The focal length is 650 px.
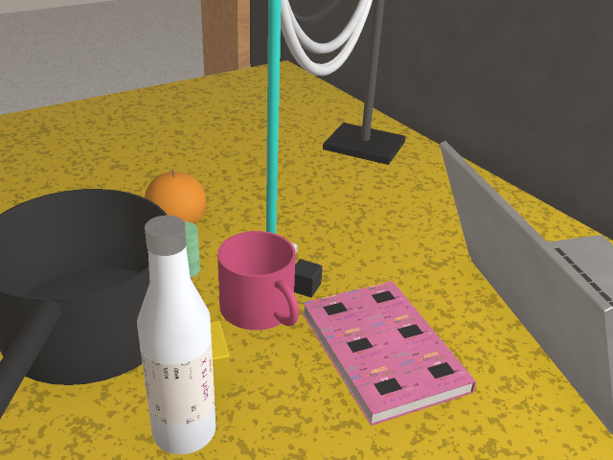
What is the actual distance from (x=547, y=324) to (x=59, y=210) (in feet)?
1.821

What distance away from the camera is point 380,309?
0.746 metres

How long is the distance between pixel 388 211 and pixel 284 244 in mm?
256

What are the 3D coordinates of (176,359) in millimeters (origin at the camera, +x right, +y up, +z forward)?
(-105, -105, 524)

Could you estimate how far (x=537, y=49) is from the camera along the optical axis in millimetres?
928

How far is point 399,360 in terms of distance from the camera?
2.226 ft

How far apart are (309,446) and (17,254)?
0.396 metres

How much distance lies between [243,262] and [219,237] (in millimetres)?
116

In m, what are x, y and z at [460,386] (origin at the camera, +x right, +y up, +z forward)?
(0.155, -0.158, 0.652)

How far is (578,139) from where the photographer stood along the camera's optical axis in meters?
0.917

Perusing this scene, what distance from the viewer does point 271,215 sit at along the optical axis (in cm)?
80.1

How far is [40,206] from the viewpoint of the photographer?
735mm

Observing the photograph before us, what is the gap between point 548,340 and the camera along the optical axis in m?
0.692

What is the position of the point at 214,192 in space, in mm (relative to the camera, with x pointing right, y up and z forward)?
(-140, 57, 981)

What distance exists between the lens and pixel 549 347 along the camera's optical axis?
700mm

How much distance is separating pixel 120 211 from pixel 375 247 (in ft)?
1.109

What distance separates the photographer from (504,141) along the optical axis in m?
1.027

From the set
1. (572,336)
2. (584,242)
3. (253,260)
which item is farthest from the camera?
(584,242)

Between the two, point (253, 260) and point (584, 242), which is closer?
point (253, 260)

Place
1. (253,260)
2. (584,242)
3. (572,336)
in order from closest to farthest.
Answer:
(572,336) < (253,260) < (584,242)

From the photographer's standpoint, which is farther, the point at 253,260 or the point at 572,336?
the point at 253,260

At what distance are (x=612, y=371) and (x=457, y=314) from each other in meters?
0.228
